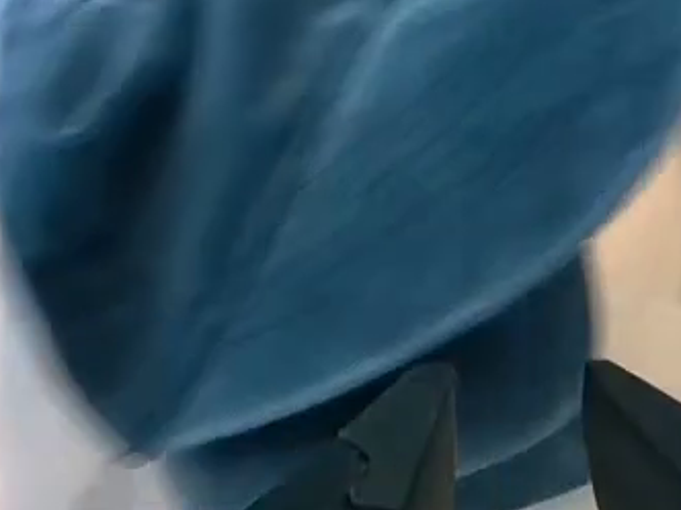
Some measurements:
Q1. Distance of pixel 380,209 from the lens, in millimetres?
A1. Approximately 116mm

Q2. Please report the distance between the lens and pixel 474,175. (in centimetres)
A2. Approximately 11.3cm

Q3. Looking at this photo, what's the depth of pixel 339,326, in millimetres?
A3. Approximately 118mm

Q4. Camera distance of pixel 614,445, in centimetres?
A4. Approximately 8.5cm

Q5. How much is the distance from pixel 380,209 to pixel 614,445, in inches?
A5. Approximately 2.2in

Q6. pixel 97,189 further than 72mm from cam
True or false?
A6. True

